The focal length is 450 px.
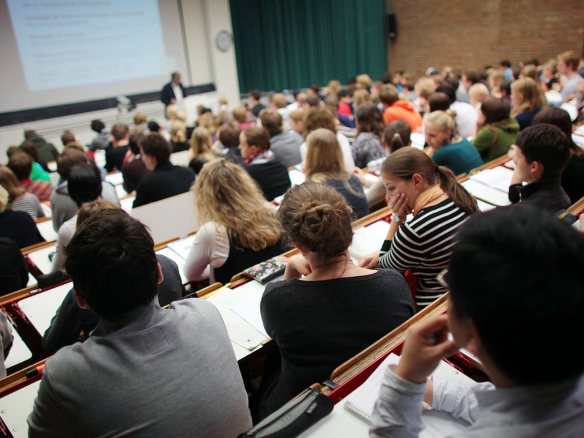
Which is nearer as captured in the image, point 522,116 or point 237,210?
point 237,210

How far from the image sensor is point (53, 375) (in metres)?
1.04

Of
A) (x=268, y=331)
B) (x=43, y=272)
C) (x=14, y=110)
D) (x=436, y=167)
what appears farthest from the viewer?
(x=14, y=110)

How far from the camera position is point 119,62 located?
29.8 ft

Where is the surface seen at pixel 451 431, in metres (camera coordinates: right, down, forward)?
(0.37, 0.49, 1.02)

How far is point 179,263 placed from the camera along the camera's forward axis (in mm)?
2469

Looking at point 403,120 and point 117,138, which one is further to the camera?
point 117,138

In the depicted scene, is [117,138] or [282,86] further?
[282,86]

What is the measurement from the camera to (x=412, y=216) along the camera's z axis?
1.96 meters

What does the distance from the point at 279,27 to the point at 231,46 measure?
1.75 m

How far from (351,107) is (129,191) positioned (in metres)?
4.19

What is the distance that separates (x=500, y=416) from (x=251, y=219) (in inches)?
69.1

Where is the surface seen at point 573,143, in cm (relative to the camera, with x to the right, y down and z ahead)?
(167, -45, 256)

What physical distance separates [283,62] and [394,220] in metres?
10.5

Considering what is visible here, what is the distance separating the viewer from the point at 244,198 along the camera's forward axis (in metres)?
2.33

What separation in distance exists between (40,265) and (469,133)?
416 cm

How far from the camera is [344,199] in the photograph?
5.10ft

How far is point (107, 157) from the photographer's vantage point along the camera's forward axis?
536 cm

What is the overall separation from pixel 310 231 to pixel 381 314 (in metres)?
0.33

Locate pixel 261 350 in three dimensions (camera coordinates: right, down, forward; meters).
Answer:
(-0.11, 0.46, 1.59)

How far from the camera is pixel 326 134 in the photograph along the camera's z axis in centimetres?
290

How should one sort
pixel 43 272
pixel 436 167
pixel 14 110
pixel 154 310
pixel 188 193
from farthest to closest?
pixel 14 110
pixel 188 193
pixel 43 272
pixel 436 167
pixel 154 310

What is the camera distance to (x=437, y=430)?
1012mm
